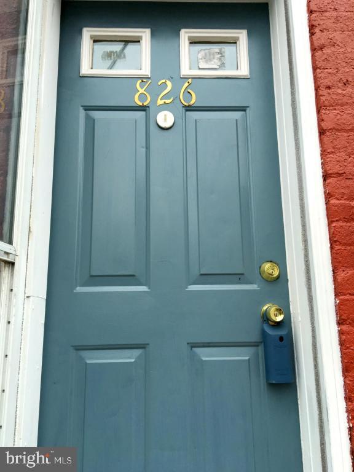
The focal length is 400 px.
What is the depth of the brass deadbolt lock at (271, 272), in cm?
129.2
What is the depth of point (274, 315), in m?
1.212
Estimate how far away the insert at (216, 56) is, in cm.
147.4
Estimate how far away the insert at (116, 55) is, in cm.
146.1
